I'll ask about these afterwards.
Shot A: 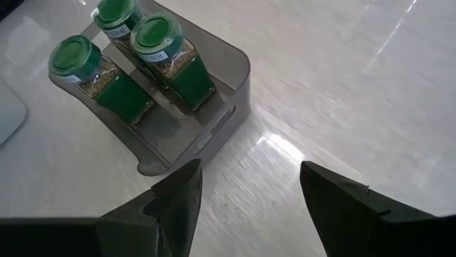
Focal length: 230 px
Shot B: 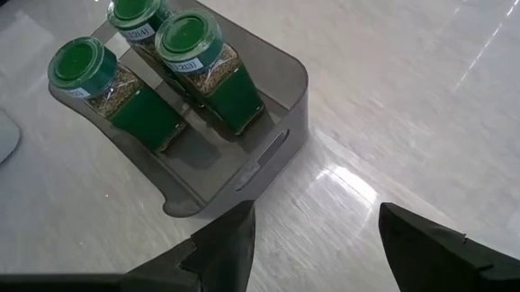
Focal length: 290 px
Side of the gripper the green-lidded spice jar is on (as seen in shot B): left
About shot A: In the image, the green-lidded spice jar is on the left.
